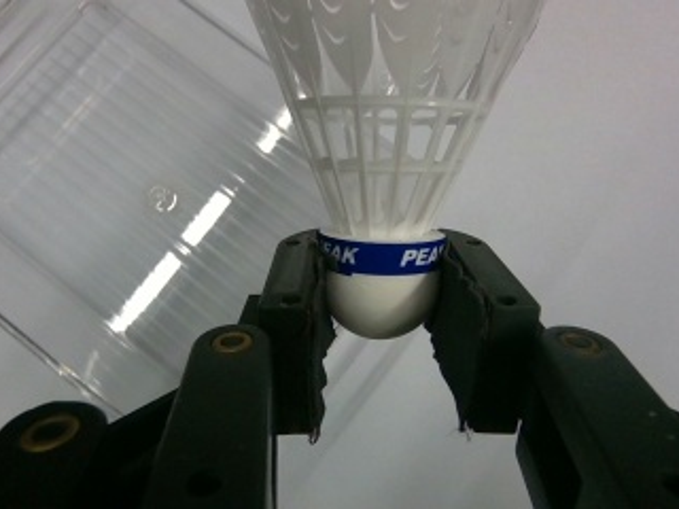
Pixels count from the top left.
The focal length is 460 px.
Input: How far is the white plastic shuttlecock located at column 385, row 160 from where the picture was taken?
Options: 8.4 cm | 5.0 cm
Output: 8.4 cm
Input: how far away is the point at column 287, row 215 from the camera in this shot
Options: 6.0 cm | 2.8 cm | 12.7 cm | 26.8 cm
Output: 26.8 cm
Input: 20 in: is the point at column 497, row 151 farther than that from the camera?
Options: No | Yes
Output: No
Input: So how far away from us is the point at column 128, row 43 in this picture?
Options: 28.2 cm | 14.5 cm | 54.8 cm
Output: 28.2 cm
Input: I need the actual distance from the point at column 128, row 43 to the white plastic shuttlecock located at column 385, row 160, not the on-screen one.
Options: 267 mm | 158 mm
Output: 267 mm
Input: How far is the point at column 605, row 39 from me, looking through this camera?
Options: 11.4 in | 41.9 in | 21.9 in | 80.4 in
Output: 11.4 in
